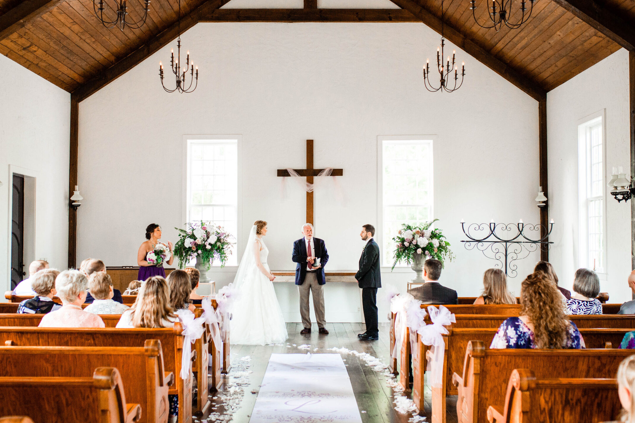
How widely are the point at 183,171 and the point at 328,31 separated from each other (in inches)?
122

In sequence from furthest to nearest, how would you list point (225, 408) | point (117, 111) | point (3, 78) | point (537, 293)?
point (117, 111) → point (3, 78) → point (225, 408) → point (537, 293)

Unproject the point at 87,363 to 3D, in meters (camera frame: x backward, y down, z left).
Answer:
(-3.06, 0.80, 1.21)

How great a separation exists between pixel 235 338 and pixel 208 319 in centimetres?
264

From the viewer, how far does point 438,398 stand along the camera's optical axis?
3858 millimetres

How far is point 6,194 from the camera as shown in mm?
6983

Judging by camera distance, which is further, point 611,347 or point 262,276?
point 262,276

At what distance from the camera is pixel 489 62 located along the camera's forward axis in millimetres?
8771

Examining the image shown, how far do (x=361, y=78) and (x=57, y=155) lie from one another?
464cm

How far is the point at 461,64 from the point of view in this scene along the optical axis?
880cm

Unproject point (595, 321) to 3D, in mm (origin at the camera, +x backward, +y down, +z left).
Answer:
(-4160, 775, -1959)

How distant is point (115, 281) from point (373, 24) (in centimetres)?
544

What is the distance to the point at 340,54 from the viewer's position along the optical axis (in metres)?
8.90

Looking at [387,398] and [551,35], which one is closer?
[387,398]

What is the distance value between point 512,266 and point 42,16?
7.20 m

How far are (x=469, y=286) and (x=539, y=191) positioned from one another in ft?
5.83

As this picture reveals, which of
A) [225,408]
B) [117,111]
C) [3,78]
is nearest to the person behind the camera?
[225,408]

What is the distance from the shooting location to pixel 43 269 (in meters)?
5.16

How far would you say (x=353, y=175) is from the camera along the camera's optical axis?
8858 mm

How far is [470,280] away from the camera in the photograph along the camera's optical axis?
8.83 m

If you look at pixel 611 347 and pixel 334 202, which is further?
pixel 334 202

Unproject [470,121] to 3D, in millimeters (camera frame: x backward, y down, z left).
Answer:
(-8857, -1376, -2323)

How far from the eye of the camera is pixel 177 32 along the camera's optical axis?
8.77 meters
